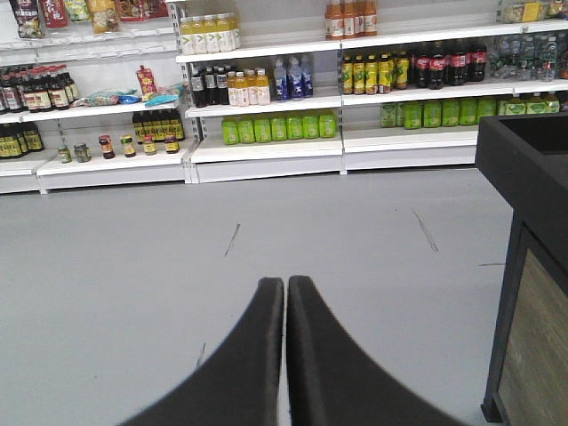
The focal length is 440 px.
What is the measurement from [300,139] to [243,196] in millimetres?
550

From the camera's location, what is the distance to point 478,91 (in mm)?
2335

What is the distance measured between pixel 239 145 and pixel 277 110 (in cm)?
36.0

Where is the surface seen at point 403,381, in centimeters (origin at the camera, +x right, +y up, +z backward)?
(32.8, -46.6, -123.6)

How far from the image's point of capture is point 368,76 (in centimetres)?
239.9

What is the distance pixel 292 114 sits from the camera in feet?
8.56

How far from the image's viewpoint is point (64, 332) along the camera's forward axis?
1.55 m

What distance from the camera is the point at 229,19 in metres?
2.33

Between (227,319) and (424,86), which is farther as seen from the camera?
(424,86)

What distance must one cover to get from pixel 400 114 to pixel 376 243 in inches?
44.05

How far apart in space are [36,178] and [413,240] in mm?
2201

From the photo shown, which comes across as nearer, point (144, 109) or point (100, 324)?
point (100, 324)

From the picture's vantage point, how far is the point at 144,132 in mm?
2768

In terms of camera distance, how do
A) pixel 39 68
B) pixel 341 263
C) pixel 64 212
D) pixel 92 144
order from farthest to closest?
pixel 92 144 > pixel 39 68 > pixel 64 212 > pixel 341 263

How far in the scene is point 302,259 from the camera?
5.940 feet

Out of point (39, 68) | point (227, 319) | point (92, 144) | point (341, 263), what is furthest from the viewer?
point (92, 144)

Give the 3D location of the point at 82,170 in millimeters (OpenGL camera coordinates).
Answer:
(-1192, 253, -2604)

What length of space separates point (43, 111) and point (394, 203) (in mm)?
2079

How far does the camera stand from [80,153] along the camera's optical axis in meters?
2.64

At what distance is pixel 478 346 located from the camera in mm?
1325

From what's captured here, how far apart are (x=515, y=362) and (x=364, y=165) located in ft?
5.53

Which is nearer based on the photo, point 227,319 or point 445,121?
point 227,319

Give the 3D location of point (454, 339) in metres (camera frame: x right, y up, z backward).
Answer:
(0.518, -0.383, -1.358)
